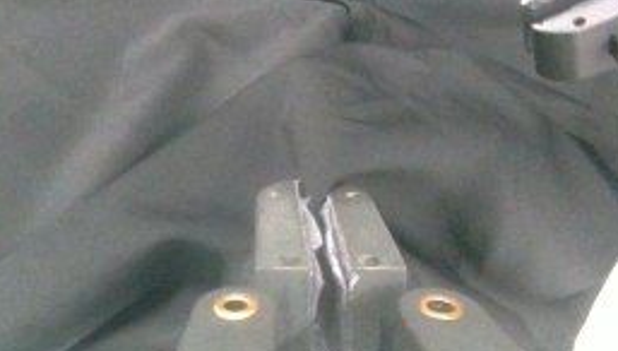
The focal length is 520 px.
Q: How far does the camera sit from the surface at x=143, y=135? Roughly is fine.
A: It's 7 inches away.
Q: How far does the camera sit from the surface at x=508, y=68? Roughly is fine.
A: It's 10 inches away.
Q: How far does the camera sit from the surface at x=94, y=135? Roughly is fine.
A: It's 7 inches away.
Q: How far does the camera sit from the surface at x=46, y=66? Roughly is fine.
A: It's 8 inches away.
